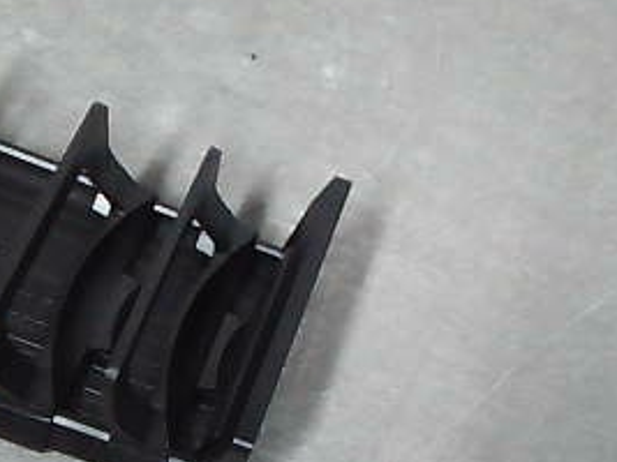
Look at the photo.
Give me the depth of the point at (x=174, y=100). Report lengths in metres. 0.502
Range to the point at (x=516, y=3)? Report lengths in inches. 23.0
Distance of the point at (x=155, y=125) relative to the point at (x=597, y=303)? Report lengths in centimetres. 22.6
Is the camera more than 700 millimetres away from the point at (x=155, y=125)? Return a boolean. false
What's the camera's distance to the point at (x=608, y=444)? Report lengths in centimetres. 45.7
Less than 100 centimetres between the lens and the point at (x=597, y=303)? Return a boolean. true
